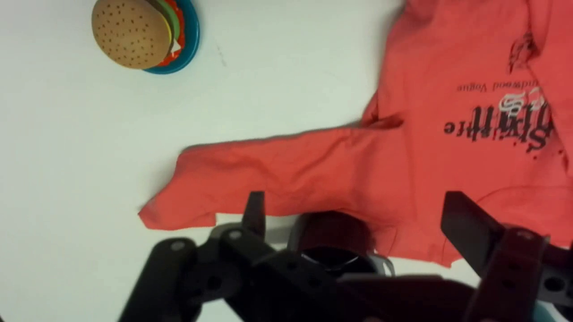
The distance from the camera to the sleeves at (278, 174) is 40.4 cm.
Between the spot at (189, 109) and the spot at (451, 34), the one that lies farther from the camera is the spot at (189, 109).
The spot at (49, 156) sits 42.7 cm from the camera.
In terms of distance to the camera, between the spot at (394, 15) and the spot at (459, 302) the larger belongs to the spot at (394, 15).
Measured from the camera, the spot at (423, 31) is 30.1 cm away.
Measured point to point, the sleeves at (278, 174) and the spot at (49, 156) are 30.0 cm apart.
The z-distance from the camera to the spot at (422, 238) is 43.7 cm.
